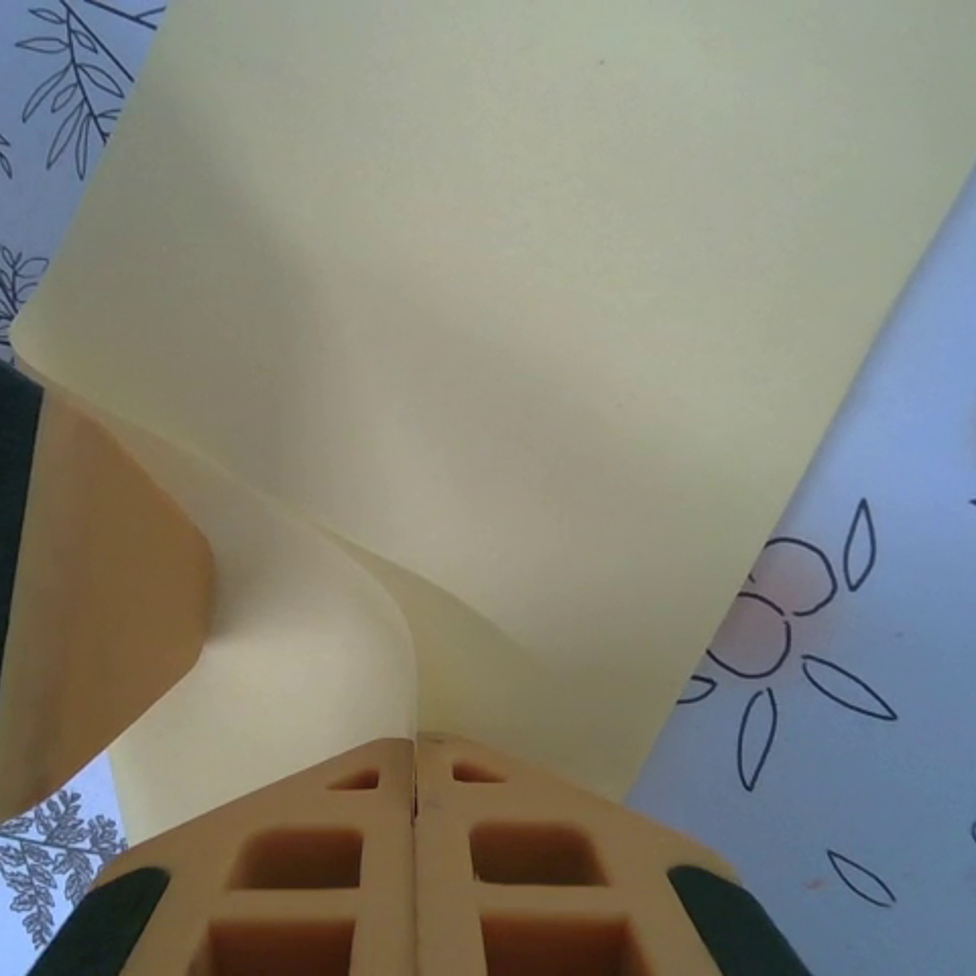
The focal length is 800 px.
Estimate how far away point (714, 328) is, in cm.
8.9
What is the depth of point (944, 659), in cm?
8.3
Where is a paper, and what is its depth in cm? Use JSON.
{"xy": [519, 289], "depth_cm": 9.5}
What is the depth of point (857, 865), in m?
0.084
